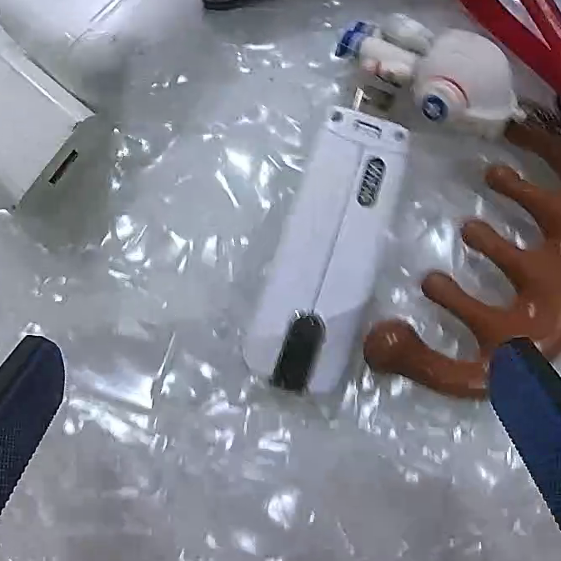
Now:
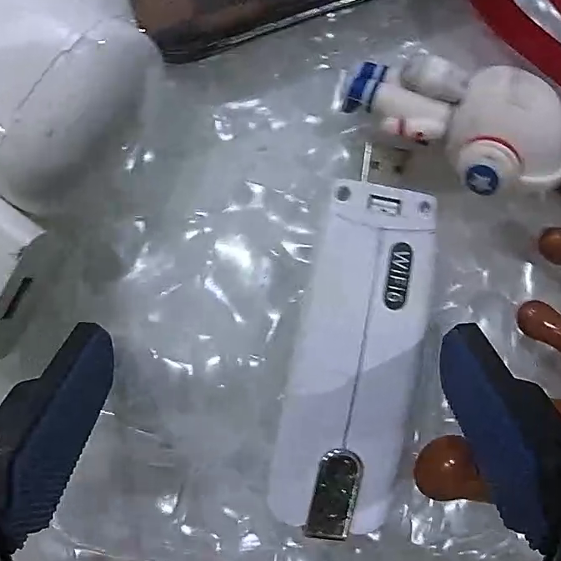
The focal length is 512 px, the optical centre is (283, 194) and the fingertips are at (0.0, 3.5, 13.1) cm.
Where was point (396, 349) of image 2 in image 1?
[363, 238]
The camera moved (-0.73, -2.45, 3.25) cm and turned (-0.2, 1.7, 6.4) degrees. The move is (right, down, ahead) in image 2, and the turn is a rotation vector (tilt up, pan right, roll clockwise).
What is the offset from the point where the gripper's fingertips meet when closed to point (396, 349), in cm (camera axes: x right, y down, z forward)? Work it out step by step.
Same point in image 1: (363, 238)
Lens distortion: small
With the camera's turn undone = (363, 238) rotated by (0.2, -1.7, -6.4) degrees = (352, 228)
Shift in y = 228 - 349 = -121 px
Pixels from centre = 228 - 194 = 34 px
Depth = (focal length * move down - pixels from centre * move ahead) / shift = (512 * (-2.45) - 34 * 3.25) / (-121) = (-1254.4 - 110.5) / (-121) = -1364.9 / (-121) = 11.3 cm
Right of the camera: about 2.6 cm
Down from the camera: about 3.6 cm
From the fingertips = (right, down, depth) - fingertips = (2.6, 3.6, 11.3) - (0.0, 3.5, 13.1) = (2.6, 0.1, -1.8) cm
Between the fingers? maybe
